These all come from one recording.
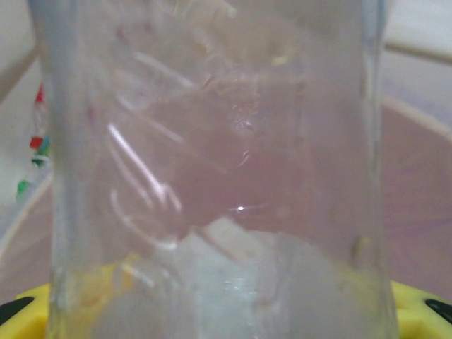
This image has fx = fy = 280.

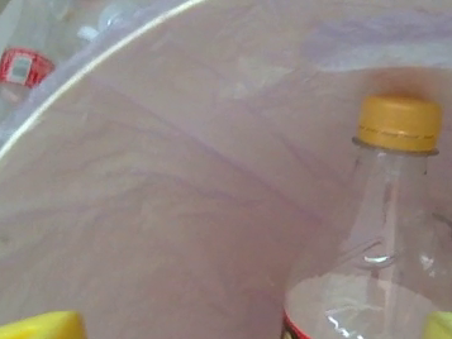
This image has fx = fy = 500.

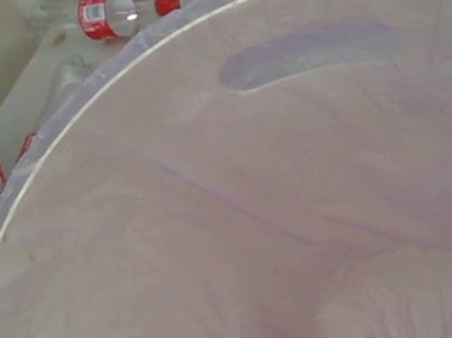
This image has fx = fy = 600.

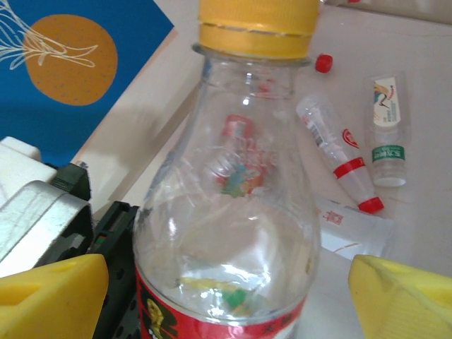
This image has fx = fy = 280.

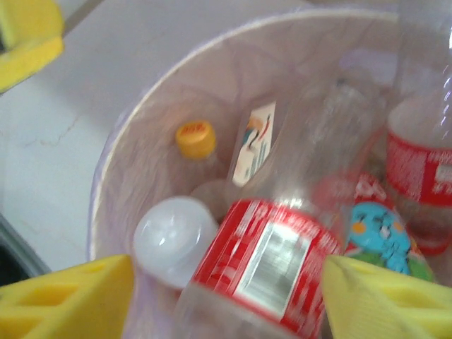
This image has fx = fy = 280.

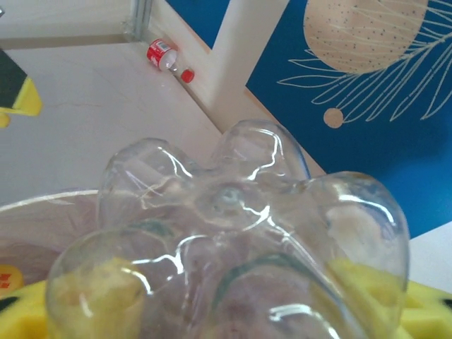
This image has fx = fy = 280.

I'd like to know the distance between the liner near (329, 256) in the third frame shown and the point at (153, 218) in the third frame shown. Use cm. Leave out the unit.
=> 17.1
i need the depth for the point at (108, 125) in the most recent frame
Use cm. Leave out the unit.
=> 56.5
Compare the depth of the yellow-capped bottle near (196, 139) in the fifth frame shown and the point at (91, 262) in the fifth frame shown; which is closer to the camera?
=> point at (91, 262) in the fifth frame shown
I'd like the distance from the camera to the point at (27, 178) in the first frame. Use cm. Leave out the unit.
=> 53.2
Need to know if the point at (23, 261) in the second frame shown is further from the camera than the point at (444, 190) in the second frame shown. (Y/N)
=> N
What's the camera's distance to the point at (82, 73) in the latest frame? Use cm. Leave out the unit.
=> 62.2
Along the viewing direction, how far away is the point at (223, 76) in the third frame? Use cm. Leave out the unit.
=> 28.8
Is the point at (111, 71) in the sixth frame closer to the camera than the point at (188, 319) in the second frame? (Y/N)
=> N
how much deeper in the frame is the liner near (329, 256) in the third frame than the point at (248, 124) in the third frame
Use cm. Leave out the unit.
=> 12.0
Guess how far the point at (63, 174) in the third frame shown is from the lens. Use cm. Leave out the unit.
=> 27.5
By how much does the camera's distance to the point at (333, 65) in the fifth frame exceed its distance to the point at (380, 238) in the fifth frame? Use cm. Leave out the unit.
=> 4.2
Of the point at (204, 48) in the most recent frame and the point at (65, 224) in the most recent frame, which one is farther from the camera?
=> point at (204, 48) in the most recent frame
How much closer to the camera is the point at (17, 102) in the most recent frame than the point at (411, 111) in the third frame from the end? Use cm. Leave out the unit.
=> 16.7
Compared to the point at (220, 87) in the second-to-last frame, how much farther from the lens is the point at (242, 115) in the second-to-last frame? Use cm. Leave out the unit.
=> 3.5
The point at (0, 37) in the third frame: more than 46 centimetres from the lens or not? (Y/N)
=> Y
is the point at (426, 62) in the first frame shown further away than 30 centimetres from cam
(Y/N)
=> Y
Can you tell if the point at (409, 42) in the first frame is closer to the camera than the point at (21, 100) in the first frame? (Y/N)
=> Y
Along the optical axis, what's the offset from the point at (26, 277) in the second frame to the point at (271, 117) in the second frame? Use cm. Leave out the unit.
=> 3.5
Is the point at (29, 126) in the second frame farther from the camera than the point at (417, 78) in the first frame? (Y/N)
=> N
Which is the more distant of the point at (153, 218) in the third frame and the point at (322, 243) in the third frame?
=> point at (322, 243) in the third frame
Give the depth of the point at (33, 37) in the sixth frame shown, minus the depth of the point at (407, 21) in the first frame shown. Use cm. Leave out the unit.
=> 21.2
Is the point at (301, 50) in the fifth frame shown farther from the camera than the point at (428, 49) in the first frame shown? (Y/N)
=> N
